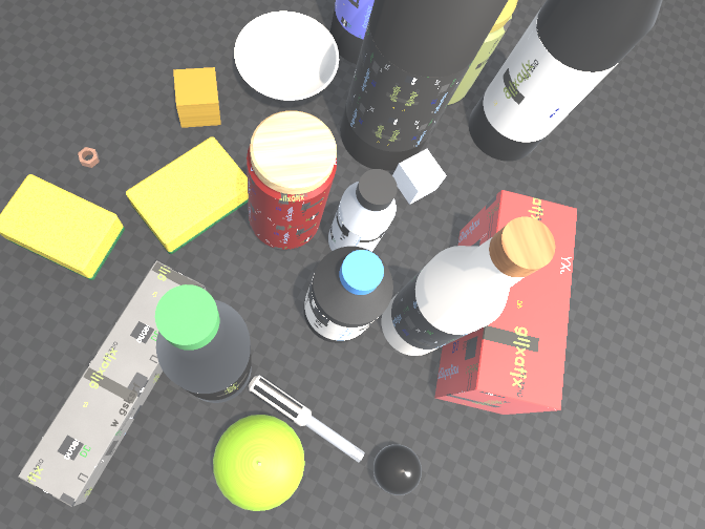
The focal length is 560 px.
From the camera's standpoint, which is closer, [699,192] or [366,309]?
[366,309]

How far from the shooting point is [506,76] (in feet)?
1.677

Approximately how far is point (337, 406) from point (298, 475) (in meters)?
0.082

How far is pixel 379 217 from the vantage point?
1.454ft

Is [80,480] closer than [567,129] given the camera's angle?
Yes

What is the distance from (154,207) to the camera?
48.2cm

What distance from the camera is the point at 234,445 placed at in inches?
16.17

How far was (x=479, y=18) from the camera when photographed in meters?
0.367

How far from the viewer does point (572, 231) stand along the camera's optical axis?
18.35 inches

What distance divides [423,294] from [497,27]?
26.1 cm

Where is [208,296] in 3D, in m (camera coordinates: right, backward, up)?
(-0.071, -0.269, -0.016)

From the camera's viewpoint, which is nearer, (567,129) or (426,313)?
(426,313)

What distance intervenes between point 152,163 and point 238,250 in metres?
0.122

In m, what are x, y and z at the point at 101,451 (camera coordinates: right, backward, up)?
(-0.194, -0.416, -0.145)

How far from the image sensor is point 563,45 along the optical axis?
17.23 inches

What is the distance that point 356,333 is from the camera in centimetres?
46.6

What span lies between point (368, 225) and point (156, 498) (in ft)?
0.926
